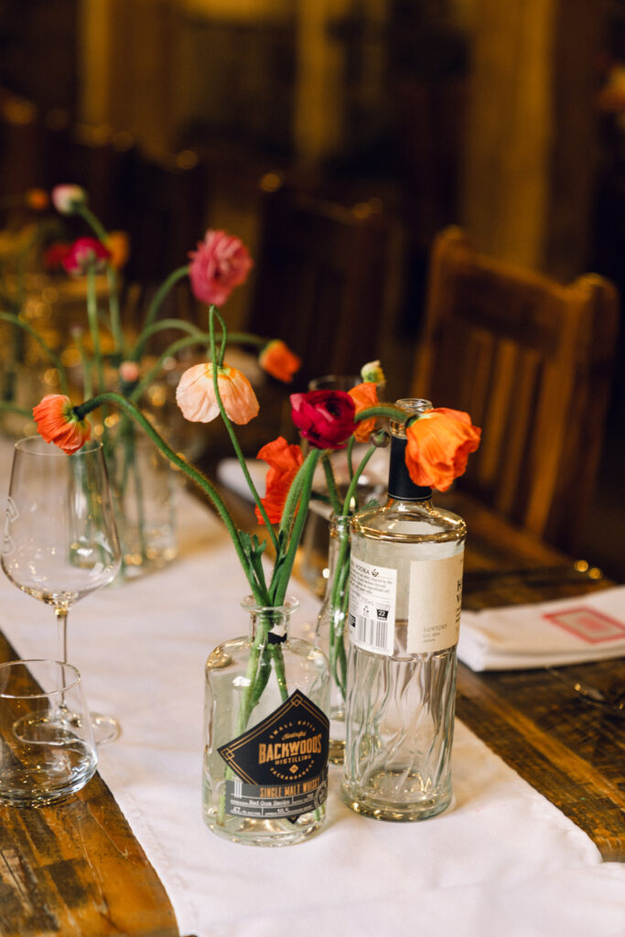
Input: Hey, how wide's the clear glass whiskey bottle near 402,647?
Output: ~6.7cm.
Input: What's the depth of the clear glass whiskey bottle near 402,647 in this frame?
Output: ~119.0cm.
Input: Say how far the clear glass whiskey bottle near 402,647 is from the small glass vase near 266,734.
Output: ~10.6cm.
